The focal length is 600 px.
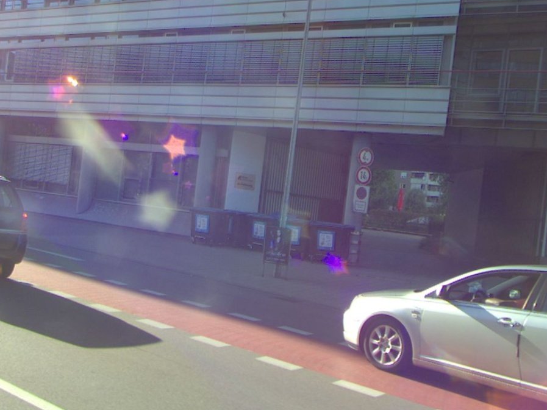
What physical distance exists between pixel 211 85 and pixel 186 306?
13.8 m

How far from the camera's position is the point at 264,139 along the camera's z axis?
24324 mm

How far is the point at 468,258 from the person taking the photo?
88.4 feet

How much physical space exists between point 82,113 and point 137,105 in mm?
2872

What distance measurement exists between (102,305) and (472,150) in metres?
16.2

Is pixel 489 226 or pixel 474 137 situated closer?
pixel 474 137

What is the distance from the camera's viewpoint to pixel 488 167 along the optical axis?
25.3m

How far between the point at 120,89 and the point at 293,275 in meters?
12.0

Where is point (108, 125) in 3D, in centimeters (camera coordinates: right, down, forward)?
(-727, -336, 2599)

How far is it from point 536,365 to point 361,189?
14.4 meters

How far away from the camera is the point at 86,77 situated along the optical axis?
25.1m

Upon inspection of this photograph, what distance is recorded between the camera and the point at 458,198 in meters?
29.5

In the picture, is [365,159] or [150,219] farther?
[150,219]

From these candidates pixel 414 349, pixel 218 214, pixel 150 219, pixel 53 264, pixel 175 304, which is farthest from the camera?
pixel 150 219

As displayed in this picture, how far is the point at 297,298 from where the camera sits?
12.8 meters

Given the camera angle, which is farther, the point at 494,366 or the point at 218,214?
the point at 218,214

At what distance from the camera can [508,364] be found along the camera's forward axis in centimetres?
614

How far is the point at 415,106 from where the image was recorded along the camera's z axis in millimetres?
19153

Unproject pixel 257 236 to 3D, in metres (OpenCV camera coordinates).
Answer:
(-0.61, 1.07, 21.21)

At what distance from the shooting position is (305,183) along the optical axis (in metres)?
25.9

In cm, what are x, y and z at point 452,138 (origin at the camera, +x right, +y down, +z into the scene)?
(592, -212, 2058)

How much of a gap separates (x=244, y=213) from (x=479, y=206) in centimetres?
1085

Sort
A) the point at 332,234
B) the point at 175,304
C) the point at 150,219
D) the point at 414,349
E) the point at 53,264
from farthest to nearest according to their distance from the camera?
1. the point at 150,219
2. the point at 332,234
3. the point at 53,264
4. the point at 175,304
5. the point at 414,349
